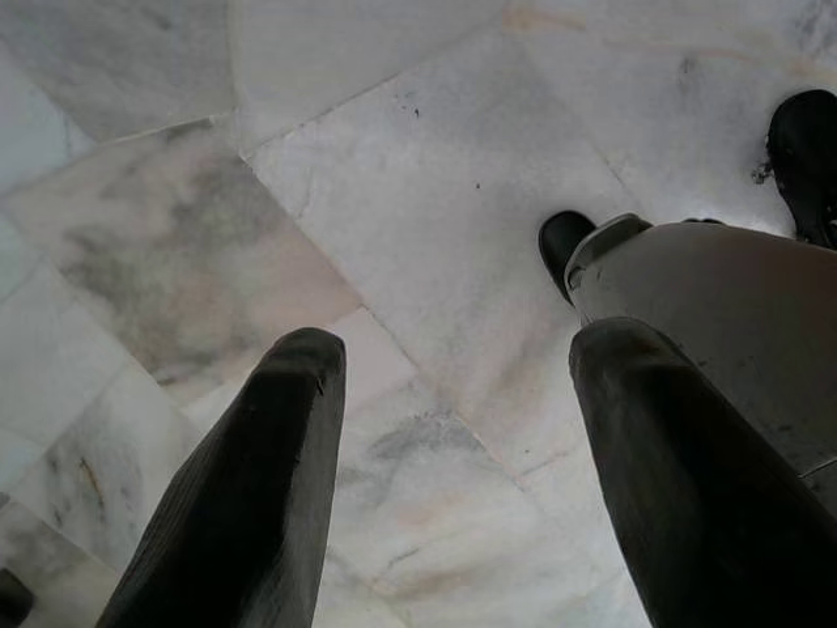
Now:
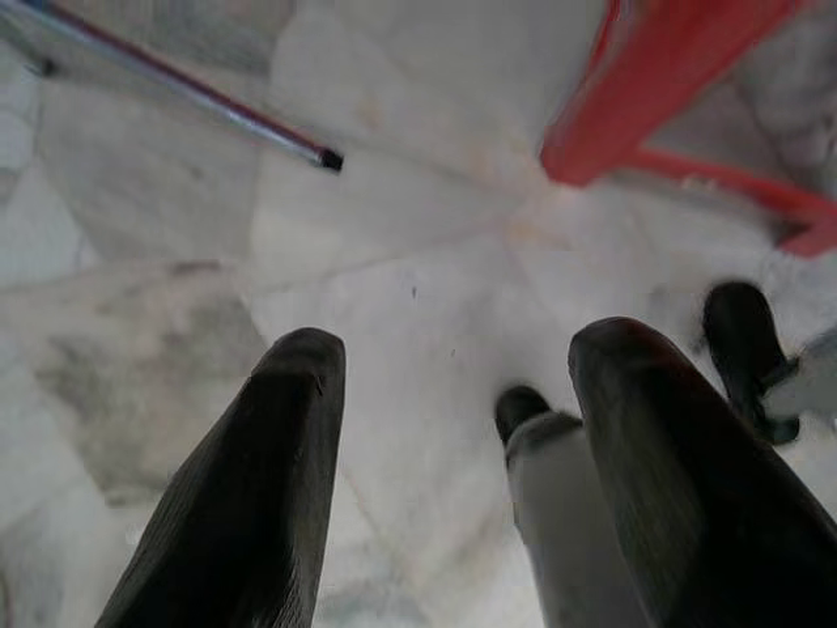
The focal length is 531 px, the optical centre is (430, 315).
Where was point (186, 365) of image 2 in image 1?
[200, 235]
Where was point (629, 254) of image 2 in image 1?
[652, 22]
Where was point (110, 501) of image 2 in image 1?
[161, 381]
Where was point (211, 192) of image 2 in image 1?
[183, 43]
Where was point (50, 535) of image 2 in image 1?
[115, 420]
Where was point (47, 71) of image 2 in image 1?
out of view
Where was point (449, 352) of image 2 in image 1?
[465, 172]
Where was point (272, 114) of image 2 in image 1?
out of view
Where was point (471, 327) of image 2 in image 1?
[485, 141]
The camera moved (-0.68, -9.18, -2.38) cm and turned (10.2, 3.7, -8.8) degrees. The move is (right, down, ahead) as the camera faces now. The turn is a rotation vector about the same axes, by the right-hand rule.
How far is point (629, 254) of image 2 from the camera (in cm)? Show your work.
In image 1: (652, 22)
Lens distortion: small
Corrected for the turn = (652, 22) rotated by (-10.2, -3.7, 8.8) degrees = (630, 171)
Shift in y = 171 - 254 = -83 px
Pixels from centre = 171 - 315 = -144 px
Depth = (focal length * move down - pixels from centre * move ahead) / shift = (531 * (-9.18) - (-144) * (-2.38)) / (-83) = (-4874.58 - 342.72) / (-83) = -5217.3 / (-83) = 62.9 cm
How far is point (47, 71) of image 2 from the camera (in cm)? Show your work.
In image 1: out of view, so can't triangulate
Depth by eye: about 65.8 cm
